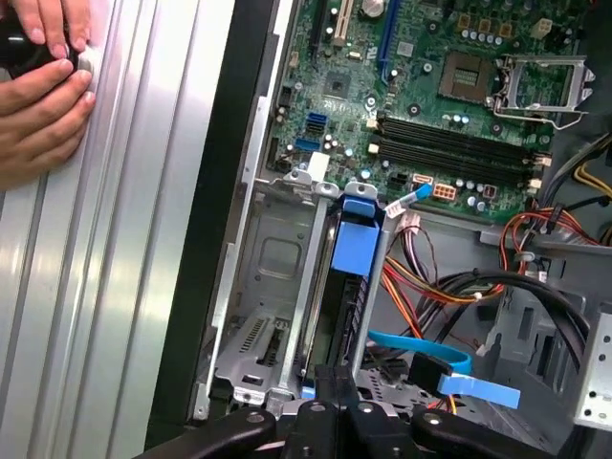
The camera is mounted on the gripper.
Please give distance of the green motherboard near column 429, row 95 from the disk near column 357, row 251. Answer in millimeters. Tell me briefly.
They're about 206 millimetres apart.
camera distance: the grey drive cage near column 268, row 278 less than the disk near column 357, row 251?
no
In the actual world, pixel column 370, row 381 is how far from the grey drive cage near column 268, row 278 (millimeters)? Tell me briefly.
The distance is about 131 millimetres.
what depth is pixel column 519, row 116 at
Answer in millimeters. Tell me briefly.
Depth: 332 millimetres.
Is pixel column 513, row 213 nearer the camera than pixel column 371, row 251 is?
no
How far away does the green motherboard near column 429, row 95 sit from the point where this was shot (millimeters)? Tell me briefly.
Looks like 336 millimetres.
